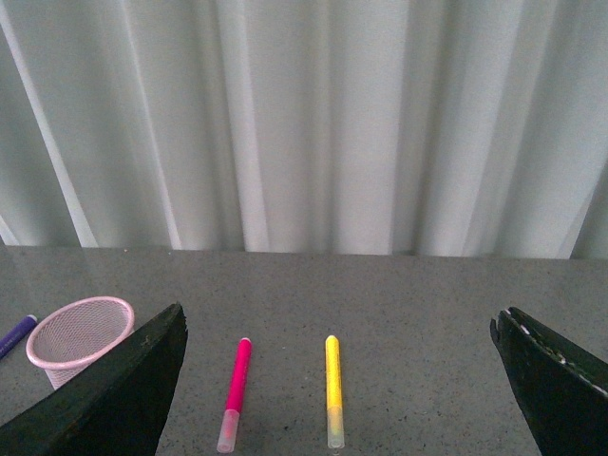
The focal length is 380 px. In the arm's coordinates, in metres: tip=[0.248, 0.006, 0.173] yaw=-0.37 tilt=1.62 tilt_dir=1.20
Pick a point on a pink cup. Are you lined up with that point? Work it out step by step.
Pink cup: at (79, 338)
Going straight down, the gripper lands: below the picture
Offset right in the picture: about -0.243 m
Offset up in the picture: about 0.209 m
Picture right, in the arm's axes = (cos(yaw), sin(yaw)) = (cos(-0.37), sin(-0.37)) = (0.932, -0.362)
Picture up, in the arm's axes = (-sin(yaw), cos(yaw)) = (0.362, 0.932)
Move = offset right * picture right + offset up * picture up = -0.243 * (0.932, -0.362) + 0.209 * (0.362, 0.932) = (-0.151, 0.283) m
Goal = tip + move = (0.248, 0.006) + (-0.151, 0.283) = (0.097, 0.289) m
Length of the move = sqrt((-0.151)^2 + 0.283^2) = 0.321 m
Lined up (within 0.02 m)? 0.321 >= 0.02, so no
